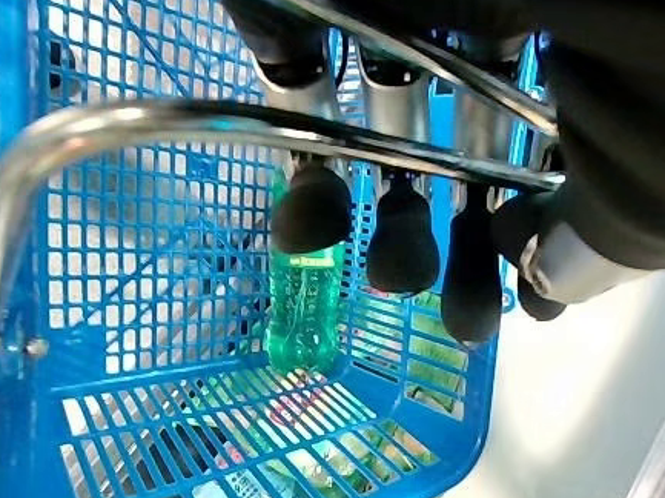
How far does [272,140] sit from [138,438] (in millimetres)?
277

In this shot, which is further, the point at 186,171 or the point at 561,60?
the point at 186,171

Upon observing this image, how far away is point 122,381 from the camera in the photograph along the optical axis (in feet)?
1.172

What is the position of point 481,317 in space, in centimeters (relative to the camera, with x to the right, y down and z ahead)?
(3.9, 1.8, 12.0)

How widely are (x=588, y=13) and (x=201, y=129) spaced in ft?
0.184

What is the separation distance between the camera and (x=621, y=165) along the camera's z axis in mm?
61

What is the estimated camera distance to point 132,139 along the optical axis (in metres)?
0.078

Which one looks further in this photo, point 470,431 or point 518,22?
point 470,431

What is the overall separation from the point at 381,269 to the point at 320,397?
27.7 centimetres

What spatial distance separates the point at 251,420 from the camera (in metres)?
0.341

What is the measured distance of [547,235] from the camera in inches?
3.61

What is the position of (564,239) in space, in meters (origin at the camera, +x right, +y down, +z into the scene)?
(0.043, -0.002, 0.086)

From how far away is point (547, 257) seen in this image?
93 mm

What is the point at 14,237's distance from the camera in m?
0.102

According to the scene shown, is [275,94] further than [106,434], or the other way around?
[106,434]

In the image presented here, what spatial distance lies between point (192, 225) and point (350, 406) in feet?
0.601

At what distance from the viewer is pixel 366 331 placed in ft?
1.262

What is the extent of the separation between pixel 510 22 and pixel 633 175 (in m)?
0.030

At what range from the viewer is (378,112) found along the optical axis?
0.409ft

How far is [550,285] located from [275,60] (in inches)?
3.02

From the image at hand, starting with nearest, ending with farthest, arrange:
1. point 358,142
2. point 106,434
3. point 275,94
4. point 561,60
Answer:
1. point 561,60
2. point 358,142
3. point 275,94
4. point 106,434

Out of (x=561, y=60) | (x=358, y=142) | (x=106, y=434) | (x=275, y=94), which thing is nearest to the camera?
(x=561, y=60)

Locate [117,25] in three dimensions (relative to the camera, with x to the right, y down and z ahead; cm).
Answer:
(-12.7, -13.4, 33.1)
